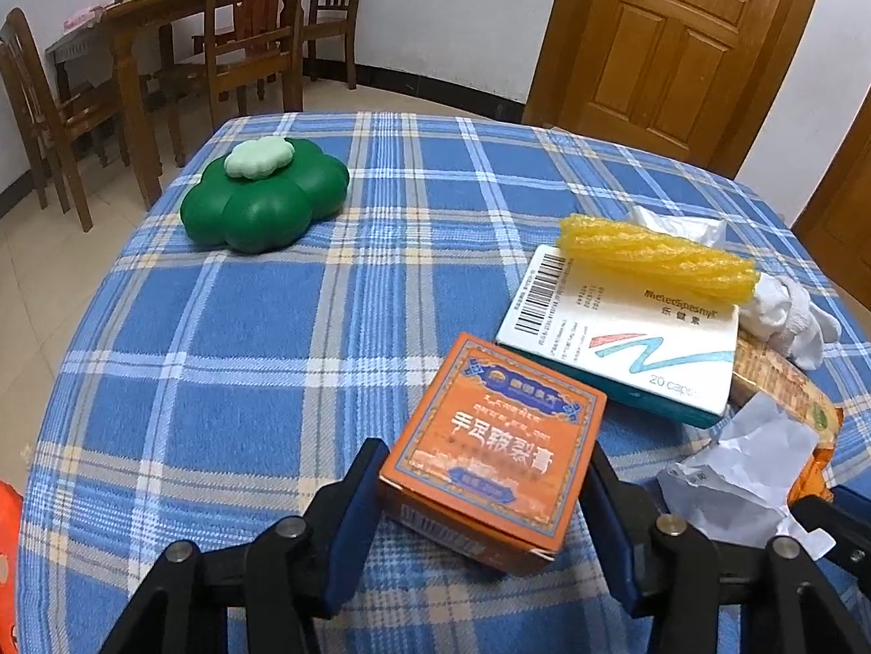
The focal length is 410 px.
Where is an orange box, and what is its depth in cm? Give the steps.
Location: (498, 448)
Edges: (410, 419), (578, 493)
Span in the image = sqrt((578 - 410)^2 + (493 - 419)^2) = 184 px
Real span ≈ 4.2 cm
Distance = focal length * real span / span in the image = 410 * 4.2 / 184 = 9.4 cm
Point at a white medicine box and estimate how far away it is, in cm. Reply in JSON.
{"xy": [624, 335], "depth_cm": 14.1}
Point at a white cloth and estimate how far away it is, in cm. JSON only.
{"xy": [790, 315], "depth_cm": 16.9}
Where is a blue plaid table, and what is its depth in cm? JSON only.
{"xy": [227, 368], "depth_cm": 13.5}
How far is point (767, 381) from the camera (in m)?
0.16
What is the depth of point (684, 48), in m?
1.28
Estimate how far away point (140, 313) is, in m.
0.14
